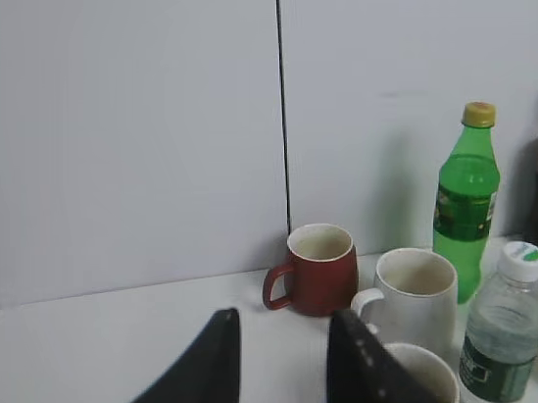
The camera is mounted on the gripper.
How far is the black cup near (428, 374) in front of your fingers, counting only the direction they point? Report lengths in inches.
9.5 in.
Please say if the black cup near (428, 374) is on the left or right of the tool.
Right.
